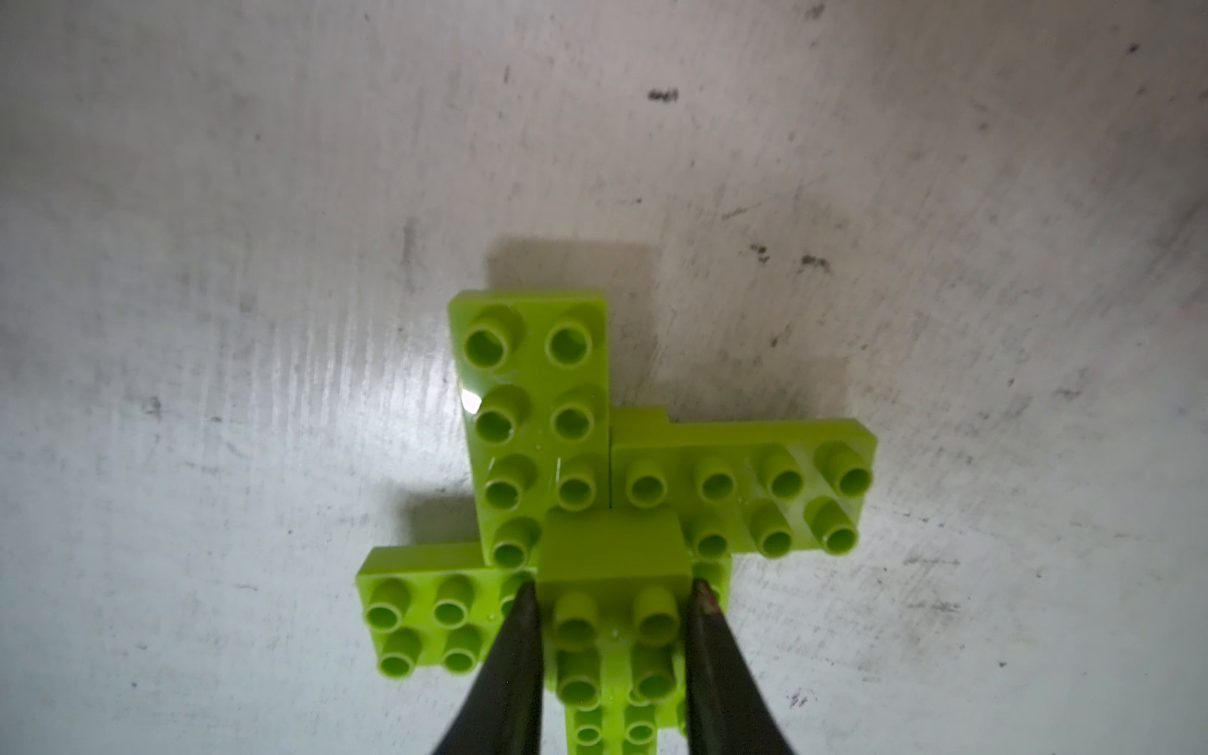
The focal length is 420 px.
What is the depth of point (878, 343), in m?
0.118
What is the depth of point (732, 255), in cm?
10.7
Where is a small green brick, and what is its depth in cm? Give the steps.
Position in the image: (765, 486)
Edge pixels: (611, 478), (863, 494)
Size in pixels = √((863 - 611)² + (494 - 478)²) = 253 px
Real size ≈ 6.1 cm
Distance from the camera = focal length · real size / size in pixels = 420 · 6.1 / 253 = 10.1 cm
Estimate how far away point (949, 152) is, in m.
0.103
